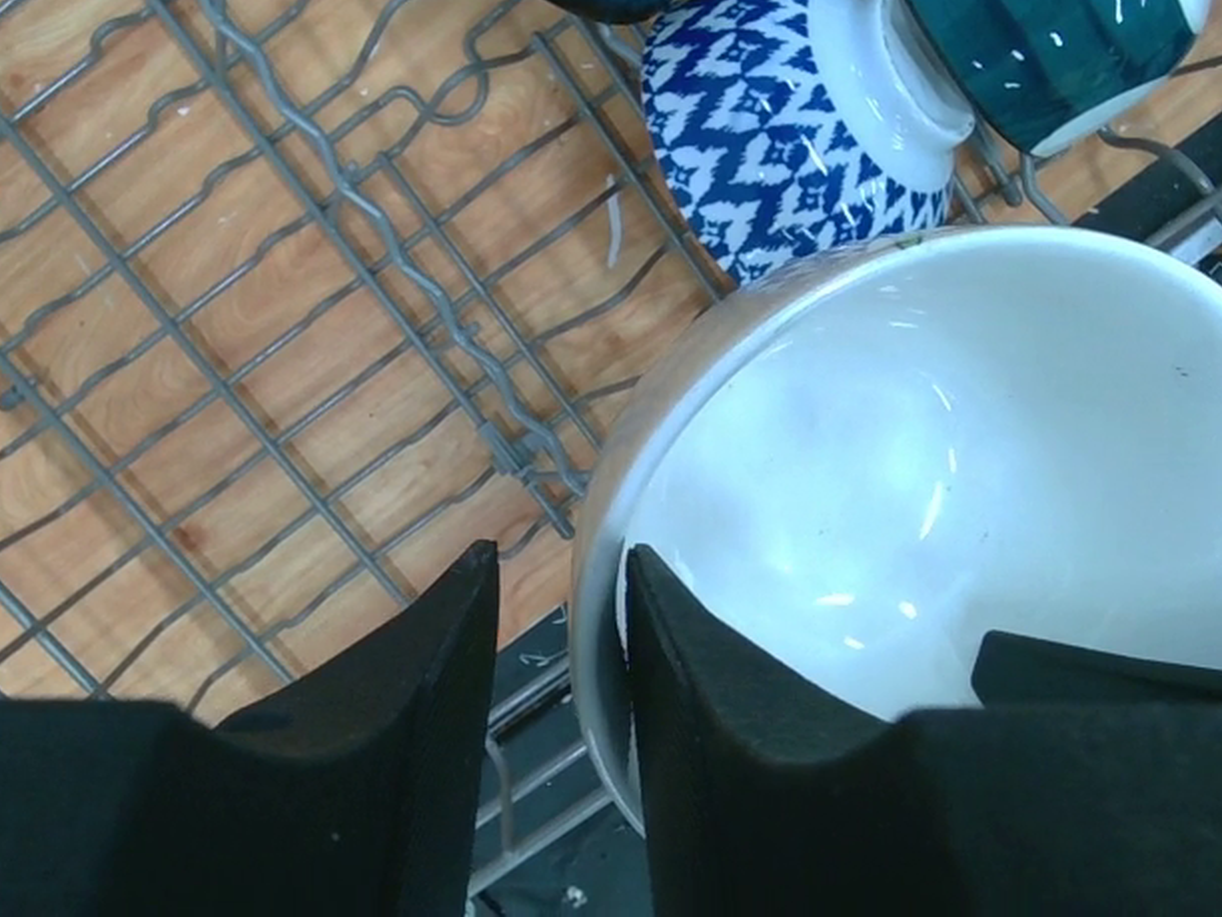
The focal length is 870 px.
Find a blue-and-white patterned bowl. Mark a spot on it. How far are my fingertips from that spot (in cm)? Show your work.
Where the fingertips would meet: at (556, 554), depth ≈ 14.9 cm
Blue-and-white patterned bowl: at (767, 118), depth ≈ 23.0 cm
Forward = object depth − fingertip depth = 23.0 − 14.9 = 8.1 cm
Right of the fingertips ≈ 5.6 cm
Down from the fingertips ≈ -10.6 cm
Total distance = √(forward² + right² + down²) = √(8.1² + 5.6² + (-10.6)²) = 14.5 cm
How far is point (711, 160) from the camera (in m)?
0.239
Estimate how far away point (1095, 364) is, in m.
0.143
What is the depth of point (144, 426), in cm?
33.2
